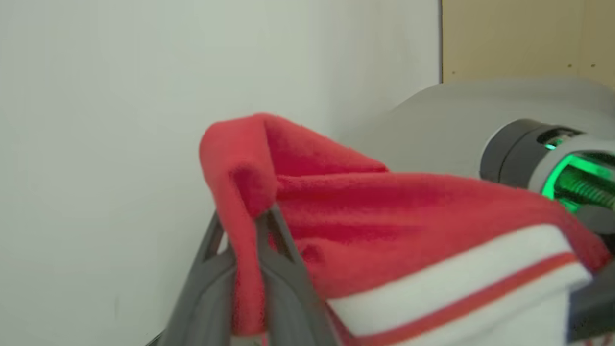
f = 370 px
Question: What is the distance between the camera and pixel 1,178, in inches?
Answer: 21.2 in from the camera.

Question: So how far is pixel 37,276 from pixel 207,80, in inches?
Answer: About 21.0 in.

Question: Would you say pixel 37,276 lies more than 40 in from where the camera is? (Y/N)
Answer: N

